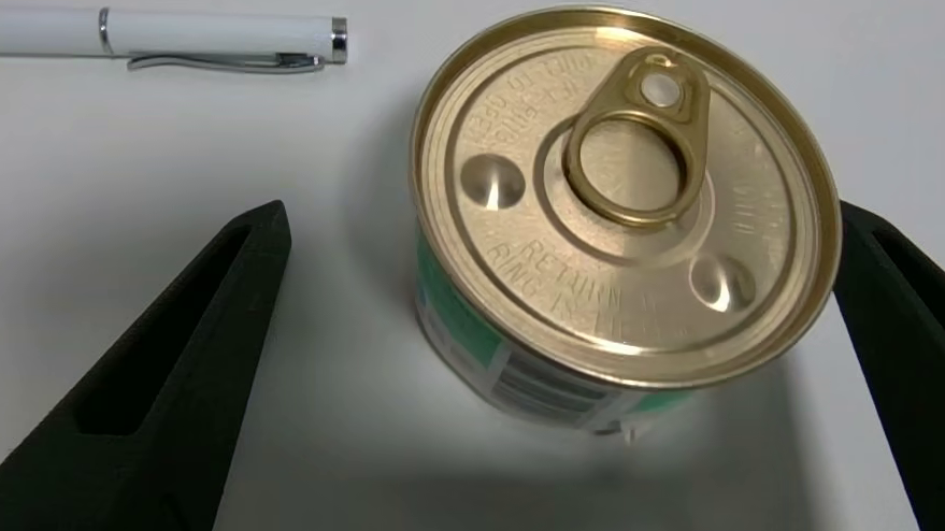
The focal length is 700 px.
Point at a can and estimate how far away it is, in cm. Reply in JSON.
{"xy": [627, 201], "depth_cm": 10.9}
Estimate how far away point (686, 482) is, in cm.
13.1
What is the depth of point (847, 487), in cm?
13.6
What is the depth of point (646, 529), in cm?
12.6
